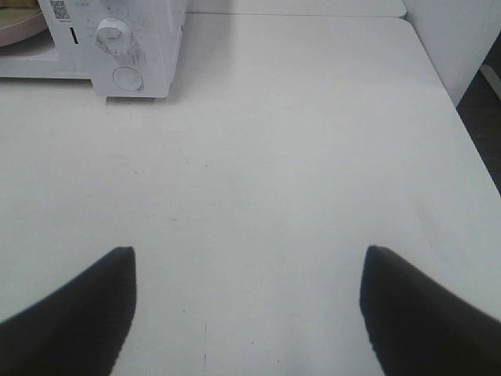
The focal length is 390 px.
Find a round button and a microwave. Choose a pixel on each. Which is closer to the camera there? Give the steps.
Round button: at (127, 78), depth ≈ 48.6 cm
Microwave: at (119, 45), depth ≈ 43.2 cm
Comparison: 43.2 < 48.6
Closer: microwave
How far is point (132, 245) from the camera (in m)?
0.387
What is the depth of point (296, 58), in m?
0.601
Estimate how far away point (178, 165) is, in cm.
45.5
